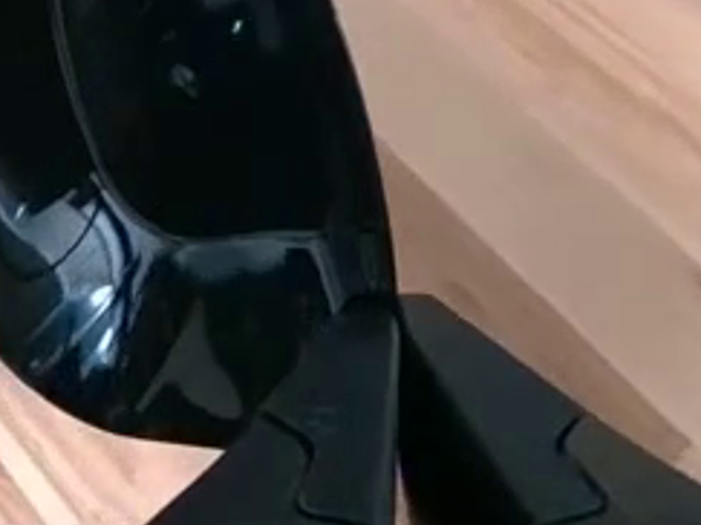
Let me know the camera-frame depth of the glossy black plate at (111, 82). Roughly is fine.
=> In camera coordinates, the glossy black plate at (111, 82) has a depth of 13 centimeters.
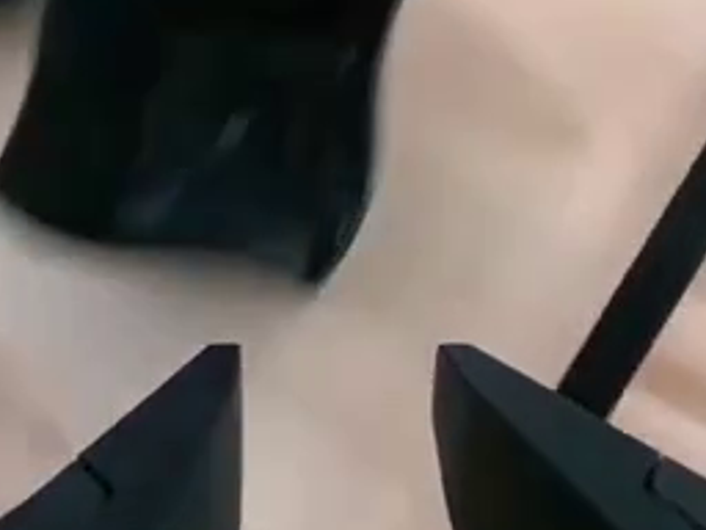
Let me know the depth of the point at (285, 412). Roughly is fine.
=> In camera coordinates, the point at (285, 412) has a depth of 22 centimeters.
